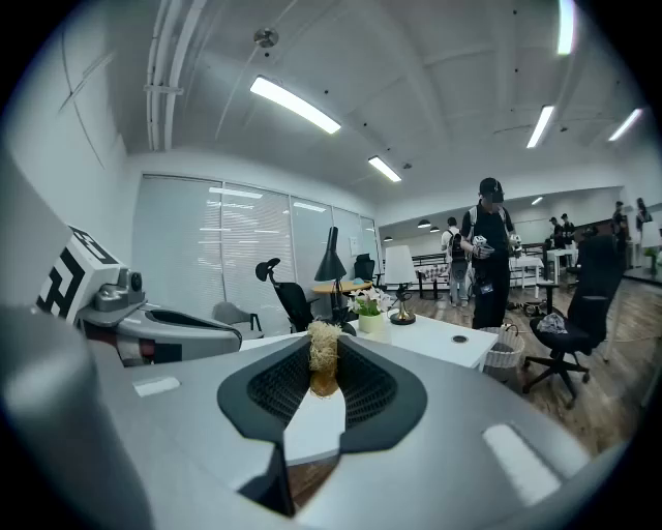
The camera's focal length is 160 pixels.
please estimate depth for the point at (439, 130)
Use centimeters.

227

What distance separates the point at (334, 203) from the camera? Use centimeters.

337

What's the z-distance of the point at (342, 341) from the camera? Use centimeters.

10

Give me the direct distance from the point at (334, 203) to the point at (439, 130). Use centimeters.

279

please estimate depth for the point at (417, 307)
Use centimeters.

294

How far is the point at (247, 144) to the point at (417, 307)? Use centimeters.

434

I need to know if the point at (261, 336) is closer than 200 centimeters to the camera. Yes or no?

yes

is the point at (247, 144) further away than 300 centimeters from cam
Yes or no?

no

